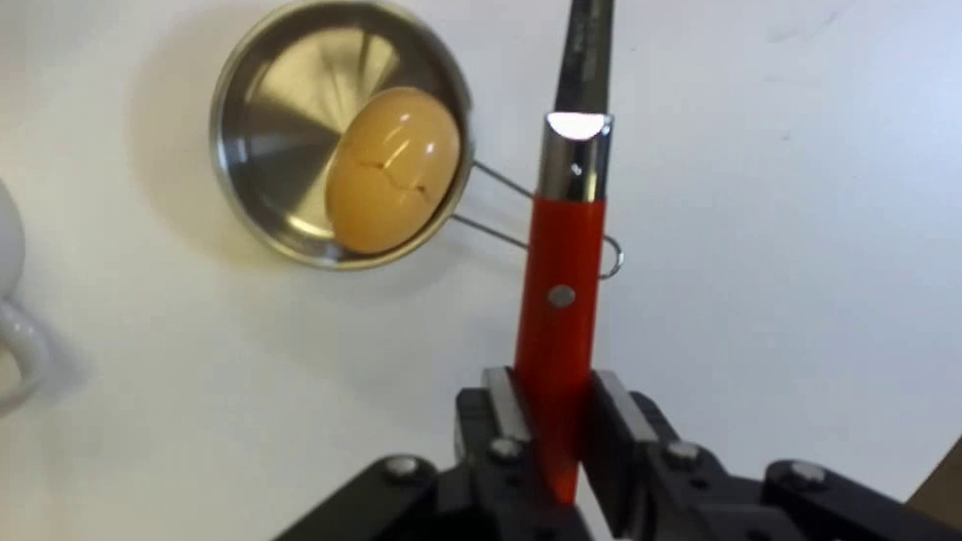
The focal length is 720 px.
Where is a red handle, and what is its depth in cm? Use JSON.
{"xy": [569, 224], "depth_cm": 14.9}
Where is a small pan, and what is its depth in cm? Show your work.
Position in the image: (340, 48)
Opposite edges: (213, 148), (471, 116)
Size in pixels = sqrt((471 - 213)**2 + (148 - 116)**2) = 260 px
Actual size ~ 10.0 cm
Depth = focal length * actual size / size in pixels = 720 * 10.0 / 260 = 27.7 cm
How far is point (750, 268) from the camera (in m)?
0.311
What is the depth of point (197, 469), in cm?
34.1
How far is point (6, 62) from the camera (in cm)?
29.7
